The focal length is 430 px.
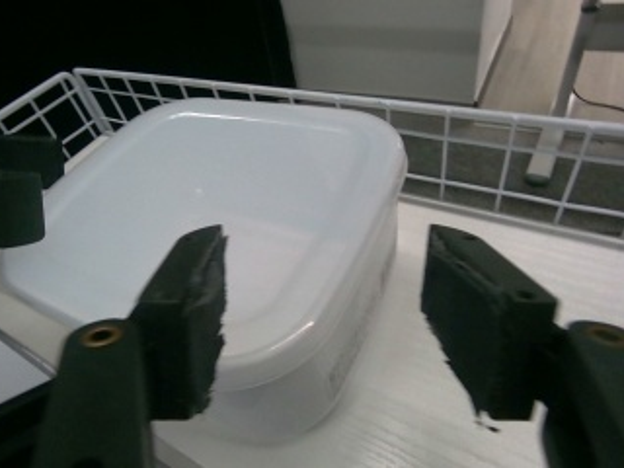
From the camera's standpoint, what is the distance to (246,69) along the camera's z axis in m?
1.479

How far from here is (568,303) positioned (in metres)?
0.172

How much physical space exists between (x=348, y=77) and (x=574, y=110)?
829mm

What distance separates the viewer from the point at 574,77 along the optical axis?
1.378 meters

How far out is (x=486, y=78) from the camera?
1742 mm

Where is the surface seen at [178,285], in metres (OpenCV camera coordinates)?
(-0.023, 0.009, 0.070)

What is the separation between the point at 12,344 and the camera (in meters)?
0.207

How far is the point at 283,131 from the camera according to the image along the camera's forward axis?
17.4 cm

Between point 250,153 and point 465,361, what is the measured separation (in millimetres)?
126

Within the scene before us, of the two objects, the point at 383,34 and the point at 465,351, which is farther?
the point at 383,34

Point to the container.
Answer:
(219, 186)

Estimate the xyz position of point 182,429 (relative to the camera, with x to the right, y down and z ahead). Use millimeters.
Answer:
(-47, 71, 151)

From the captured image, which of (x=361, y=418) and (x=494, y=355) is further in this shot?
(x=361, y=418)

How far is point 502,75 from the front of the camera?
5.734 ft

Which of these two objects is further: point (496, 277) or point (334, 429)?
point (334, 429)

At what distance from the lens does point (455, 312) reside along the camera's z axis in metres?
0.083

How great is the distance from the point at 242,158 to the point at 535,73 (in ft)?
6.192

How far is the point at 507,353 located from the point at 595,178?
161.3cm
